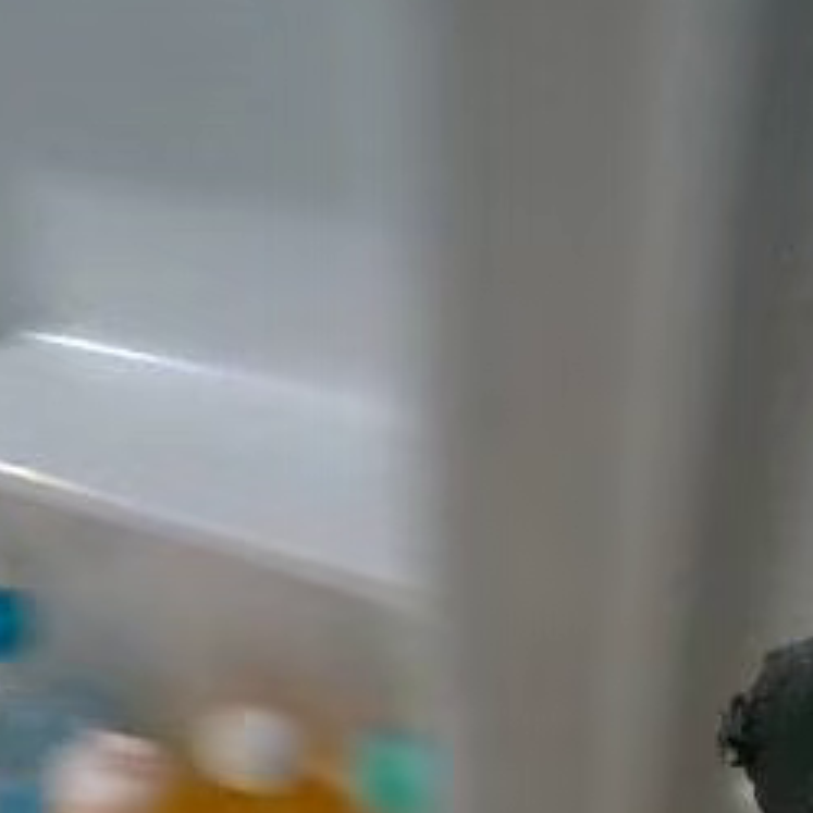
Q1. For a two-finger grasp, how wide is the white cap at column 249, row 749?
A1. roughly 3.1 centimeters

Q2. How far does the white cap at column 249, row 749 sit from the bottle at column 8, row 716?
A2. roughly 11.5 centimeters

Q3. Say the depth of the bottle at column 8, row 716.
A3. roughly 53.5 centimeters

